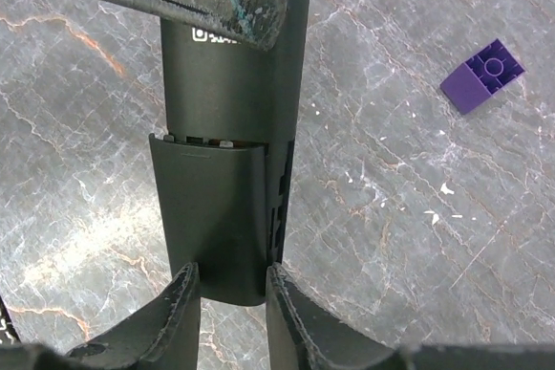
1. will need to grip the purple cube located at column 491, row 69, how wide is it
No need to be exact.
Close to 0.03 m.
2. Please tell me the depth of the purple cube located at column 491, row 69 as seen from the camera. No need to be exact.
0.30 m from the camera.
